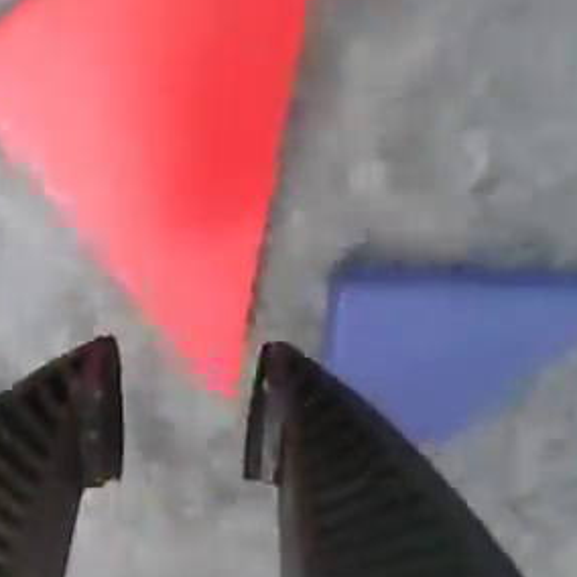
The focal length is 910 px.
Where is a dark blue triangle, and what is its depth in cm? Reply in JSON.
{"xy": [452, 342], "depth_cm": 15.4}
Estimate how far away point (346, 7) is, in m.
0.143
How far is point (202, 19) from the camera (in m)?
0.134
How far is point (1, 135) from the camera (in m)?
0.149
